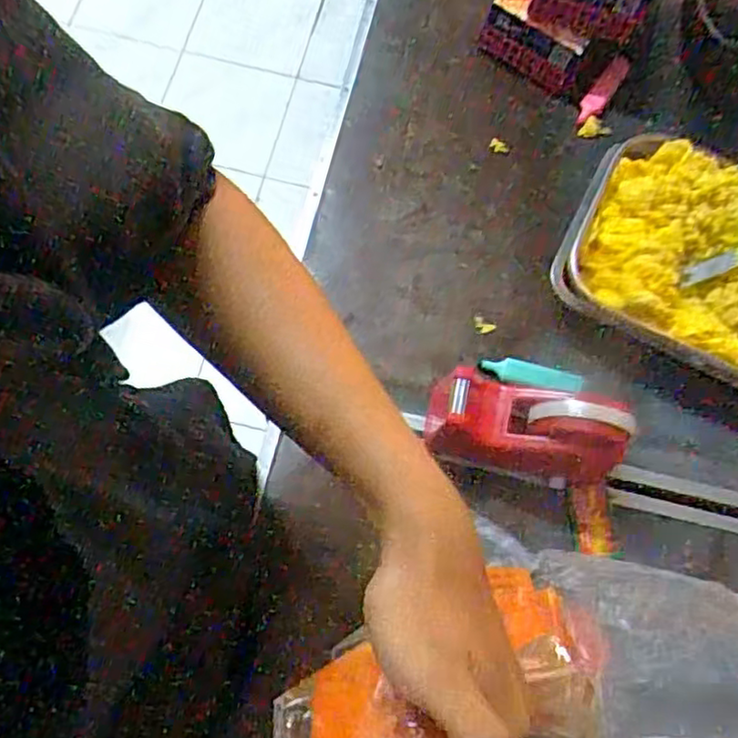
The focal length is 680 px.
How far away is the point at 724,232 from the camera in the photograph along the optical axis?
2.204 ft

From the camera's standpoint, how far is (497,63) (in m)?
0.762

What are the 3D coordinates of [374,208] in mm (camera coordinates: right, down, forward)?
(5, -173, 736)

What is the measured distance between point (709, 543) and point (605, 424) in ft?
0.616

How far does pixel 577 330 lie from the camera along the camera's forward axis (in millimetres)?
661

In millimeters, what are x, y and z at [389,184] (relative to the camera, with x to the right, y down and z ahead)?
(22, -200, 745)

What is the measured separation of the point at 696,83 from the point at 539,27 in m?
0.175

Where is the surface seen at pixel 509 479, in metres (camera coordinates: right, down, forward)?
(0.129, 0.102, 0.627)

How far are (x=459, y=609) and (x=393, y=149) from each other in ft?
1.948

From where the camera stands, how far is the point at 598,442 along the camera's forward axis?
55.7 centimetres

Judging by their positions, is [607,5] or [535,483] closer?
[535,483]

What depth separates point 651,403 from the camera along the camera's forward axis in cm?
64.4

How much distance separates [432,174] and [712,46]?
30.9 centimetres

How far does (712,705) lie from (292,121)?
164.9 centimetres

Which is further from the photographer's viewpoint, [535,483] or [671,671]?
[535,483]

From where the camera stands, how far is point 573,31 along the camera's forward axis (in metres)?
0.752

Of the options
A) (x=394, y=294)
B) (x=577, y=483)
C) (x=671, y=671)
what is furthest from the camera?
(x=394, y=294)

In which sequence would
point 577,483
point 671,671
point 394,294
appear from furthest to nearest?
point 394,294 → point 577,483 → point 671,671

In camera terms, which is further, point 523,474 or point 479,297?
point 479,297

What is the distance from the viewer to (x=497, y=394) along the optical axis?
23.80 inches

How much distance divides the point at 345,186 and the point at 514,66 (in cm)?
23.1

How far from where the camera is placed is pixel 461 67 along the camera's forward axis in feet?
2.500

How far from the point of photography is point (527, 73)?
30.15 inches
